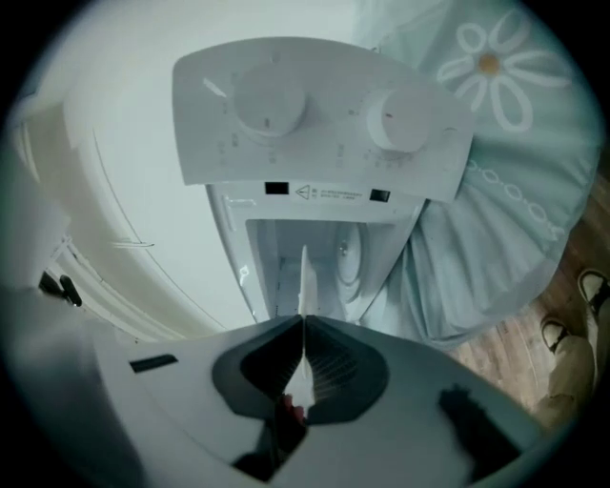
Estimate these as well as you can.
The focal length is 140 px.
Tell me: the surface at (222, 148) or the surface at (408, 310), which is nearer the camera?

the surface at (222, 148)

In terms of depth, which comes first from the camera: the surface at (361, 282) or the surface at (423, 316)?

the surface at (423, 316)

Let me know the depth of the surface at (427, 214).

6.0 inches

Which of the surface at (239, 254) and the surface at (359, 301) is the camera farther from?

the surface at (359, 301)

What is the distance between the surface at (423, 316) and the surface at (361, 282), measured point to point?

5.0 inches

